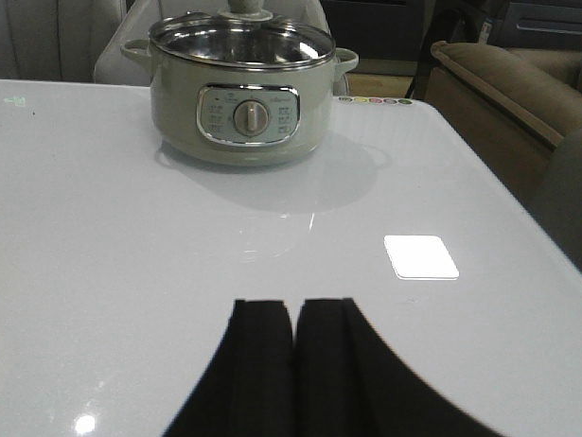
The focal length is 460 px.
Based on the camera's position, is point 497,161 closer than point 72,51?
Yes

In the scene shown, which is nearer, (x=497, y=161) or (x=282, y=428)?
(x=282, y=428)

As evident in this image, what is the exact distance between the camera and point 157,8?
0.91m

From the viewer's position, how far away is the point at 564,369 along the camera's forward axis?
386 millimetres

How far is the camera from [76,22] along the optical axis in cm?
133.7

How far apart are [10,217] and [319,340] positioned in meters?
0.48

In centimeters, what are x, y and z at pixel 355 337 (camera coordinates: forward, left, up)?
(10.0, -1.4, -2.5)

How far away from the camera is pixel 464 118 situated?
145.8 cm

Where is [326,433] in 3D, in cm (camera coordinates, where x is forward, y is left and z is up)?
(8.0, -0.6, -3.6)

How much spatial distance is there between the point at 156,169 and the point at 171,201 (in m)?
0.08

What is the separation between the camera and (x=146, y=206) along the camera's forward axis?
51.8cm

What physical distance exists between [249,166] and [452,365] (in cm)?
35.1

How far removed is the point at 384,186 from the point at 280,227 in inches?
6.78

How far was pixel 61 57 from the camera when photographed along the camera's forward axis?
140.1 centimetres

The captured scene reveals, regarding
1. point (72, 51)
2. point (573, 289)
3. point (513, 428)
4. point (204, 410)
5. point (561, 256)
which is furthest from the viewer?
point (72, 51)

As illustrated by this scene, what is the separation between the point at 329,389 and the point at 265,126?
473 millimetres

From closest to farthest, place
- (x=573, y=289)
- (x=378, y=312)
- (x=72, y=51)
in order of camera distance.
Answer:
(x=378, y=312) → (x=573, y=289) → (x=72, y=51)

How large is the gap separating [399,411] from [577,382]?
37.9 centimetres

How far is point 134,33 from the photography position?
2.917ft

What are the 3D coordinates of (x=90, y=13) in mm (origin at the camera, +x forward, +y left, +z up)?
(1307, 563, 575)

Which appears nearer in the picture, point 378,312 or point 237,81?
point 378,312

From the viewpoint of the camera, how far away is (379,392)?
0.270 feet

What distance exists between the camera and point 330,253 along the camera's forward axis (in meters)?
0.47
